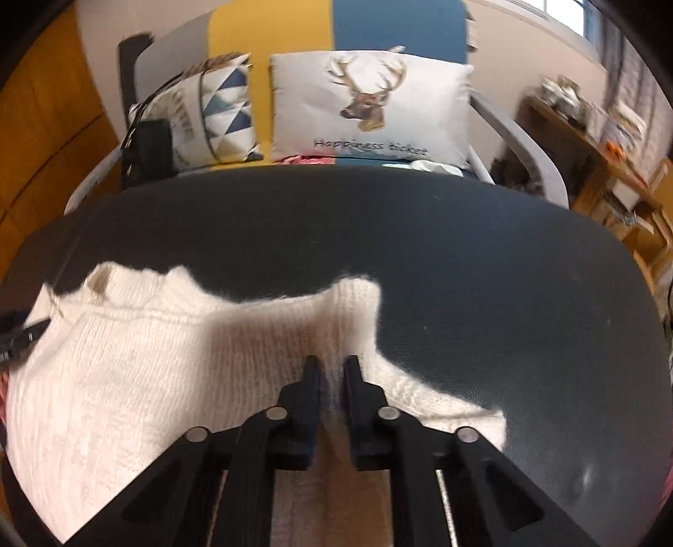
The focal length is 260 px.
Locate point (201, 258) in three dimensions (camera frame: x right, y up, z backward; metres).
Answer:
(-0.115, 0.032, -0.207)

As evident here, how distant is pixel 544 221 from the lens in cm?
21.0

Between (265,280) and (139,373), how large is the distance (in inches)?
4.53

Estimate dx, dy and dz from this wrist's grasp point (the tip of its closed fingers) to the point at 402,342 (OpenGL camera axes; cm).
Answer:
(4.4, 0.6, -3.0)

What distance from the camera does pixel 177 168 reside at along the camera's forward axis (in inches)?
25.44

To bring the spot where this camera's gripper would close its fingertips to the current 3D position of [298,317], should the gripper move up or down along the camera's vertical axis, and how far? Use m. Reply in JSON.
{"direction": "up", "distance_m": 0.024}

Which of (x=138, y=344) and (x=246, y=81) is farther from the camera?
(x=246, y=81)

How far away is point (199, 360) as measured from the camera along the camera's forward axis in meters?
0.135

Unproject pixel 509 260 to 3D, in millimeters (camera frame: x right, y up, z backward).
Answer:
(155, 30, -186)

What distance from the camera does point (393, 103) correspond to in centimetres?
45.8

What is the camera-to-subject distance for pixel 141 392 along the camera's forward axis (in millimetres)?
119

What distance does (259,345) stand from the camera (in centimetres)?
13.6

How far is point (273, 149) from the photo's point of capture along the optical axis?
603 millimetres

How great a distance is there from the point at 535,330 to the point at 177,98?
2.947ft

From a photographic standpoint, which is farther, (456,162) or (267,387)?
(456,162)

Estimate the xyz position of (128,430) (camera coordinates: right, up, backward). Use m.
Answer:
(-0.121, -0.081, -0.102)

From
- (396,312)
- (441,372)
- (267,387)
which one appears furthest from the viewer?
(396,312)

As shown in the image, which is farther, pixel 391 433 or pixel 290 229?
pixel 290 229

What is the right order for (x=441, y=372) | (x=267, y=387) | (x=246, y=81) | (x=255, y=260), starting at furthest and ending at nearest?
(x=246, y=81)
(x=255, y=260)
(x=441, y=372)
(x=267, y=387)

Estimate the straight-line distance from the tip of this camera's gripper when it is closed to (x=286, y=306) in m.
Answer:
0.043

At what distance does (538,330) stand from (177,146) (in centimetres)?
89.1

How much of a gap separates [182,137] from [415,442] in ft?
2.772

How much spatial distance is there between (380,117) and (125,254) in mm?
563

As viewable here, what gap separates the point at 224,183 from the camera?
0.877ft

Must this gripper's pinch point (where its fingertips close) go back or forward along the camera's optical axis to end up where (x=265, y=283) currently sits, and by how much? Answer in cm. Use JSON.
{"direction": "forward", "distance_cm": 5.9}

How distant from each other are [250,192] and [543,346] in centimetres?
30.7

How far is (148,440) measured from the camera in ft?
0.334
